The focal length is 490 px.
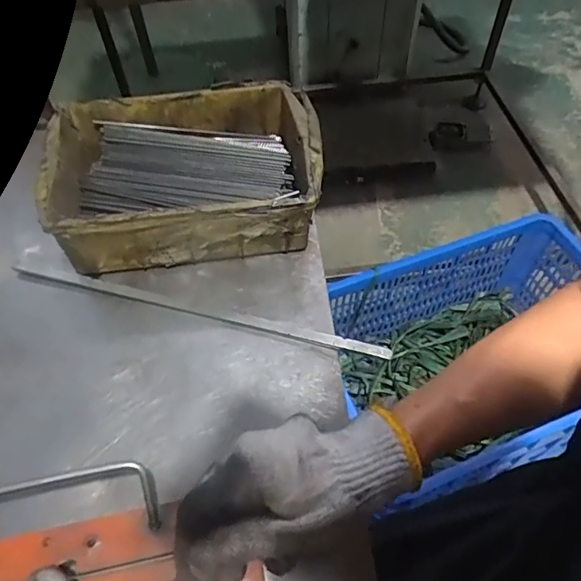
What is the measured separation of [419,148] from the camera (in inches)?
58.54

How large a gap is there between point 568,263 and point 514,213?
438 millimetres

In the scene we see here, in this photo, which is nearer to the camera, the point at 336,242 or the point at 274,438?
the point at 274,438

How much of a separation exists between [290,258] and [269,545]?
0.280 metres

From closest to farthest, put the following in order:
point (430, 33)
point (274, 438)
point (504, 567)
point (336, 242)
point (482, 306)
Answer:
point (274, 438), point (504, 567), point (482, 306), point (336, 242), point (430, 33)

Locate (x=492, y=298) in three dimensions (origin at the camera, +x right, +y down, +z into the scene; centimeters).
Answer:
(48.9, 2.0, 119.8)

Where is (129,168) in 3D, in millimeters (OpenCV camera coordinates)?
(-168, -128, 516)

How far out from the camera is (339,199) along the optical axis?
152.4cm

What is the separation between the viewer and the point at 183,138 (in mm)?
527

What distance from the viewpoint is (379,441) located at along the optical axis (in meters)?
0.292

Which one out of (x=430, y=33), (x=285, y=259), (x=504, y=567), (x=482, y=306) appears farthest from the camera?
(x=430, y=33)

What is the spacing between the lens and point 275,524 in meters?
0.264

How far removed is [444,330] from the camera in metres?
1.144

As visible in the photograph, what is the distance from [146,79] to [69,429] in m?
1.756

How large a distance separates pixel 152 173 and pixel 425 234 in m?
1.024

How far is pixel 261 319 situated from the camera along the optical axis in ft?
1.445

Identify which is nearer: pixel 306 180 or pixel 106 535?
pixel 106 535

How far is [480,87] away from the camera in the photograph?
1535 mm

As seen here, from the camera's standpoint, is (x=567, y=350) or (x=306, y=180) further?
(x=306, y=180)

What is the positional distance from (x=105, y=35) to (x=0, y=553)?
1.389 meters

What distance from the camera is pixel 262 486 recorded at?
263 mm

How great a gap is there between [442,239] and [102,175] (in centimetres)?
111.3

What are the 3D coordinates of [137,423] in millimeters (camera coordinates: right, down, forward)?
(-122, 106, 392)
